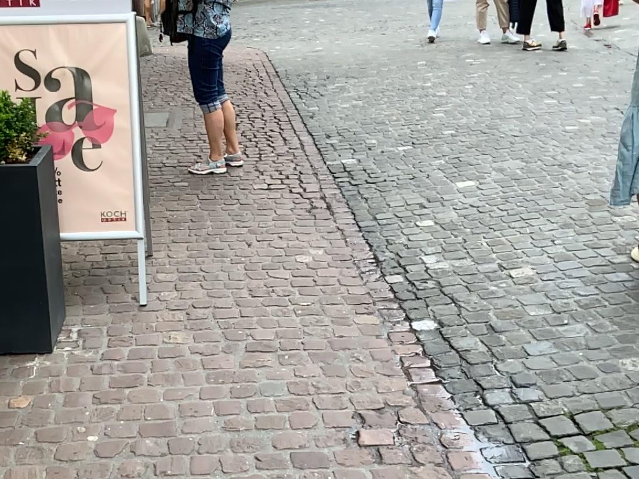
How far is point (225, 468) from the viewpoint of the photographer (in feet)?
8.51

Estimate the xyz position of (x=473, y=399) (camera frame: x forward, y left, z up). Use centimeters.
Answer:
(302, -49, -52)

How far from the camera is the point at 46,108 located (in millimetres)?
3691

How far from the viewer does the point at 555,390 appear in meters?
3.04

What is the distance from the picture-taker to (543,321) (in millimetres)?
3562

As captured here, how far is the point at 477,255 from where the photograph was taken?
430cm

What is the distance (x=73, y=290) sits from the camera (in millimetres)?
3928

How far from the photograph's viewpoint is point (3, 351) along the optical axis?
325 centimetres

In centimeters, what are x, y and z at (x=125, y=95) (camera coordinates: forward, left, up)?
(369, 78, 58)

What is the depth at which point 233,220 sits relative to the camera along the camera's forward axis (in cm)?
490

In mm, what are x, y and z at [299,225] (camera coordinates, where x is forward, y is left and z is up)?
(4846, 107, 72)

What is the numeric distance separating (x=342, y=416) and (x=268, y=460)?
35 cm

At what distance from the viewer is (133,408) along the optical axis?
2919 mm
